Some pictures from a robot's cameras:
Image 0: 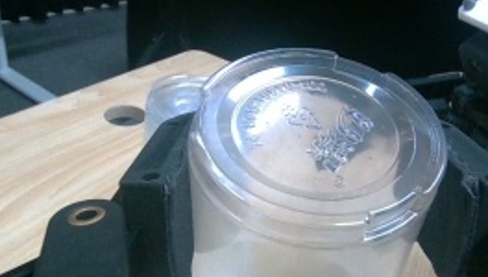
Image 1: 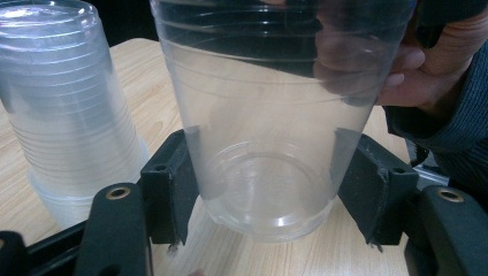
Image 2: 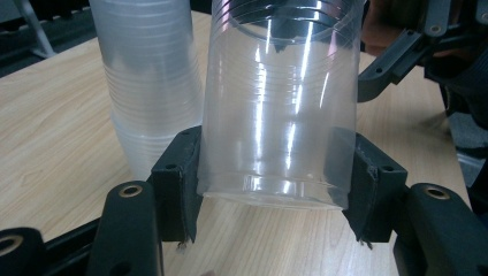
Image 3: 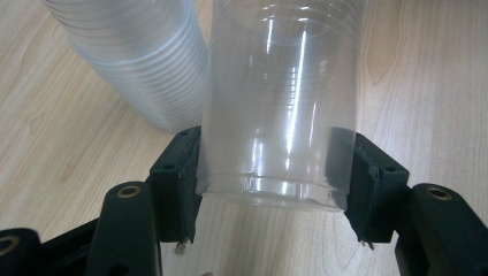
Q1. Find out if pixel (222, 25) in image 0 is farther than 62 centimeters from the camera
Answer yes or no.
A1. Yes

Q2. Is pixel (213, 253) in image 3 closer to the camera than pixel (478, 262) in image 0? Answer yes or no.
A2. No

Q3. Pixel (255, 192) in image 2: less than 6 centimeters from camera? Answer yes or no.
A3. No

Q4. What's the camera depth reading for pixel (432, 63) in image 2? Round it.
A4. 25 centimeters

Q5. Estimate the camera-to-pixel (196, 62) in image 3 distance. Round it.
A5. 16 centimeters

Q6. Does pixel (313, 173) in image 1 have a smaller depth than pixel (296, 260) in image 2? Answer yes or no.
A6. Yes

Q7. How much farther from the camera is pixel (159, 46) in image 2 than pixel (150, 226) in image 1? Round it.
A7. 6 centimeters

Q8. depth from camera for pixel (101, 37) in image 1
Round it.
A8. 12 centimeters

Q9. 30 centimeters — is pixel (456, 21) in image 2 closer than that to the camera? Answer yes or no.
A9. Yes

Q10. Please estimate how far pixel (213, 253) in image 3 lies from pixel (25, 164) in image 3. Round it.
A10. 18 centimeters

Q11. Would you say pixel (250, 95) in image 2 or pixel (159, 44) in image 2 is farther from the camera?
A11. Pixel (159, 44) in image 2

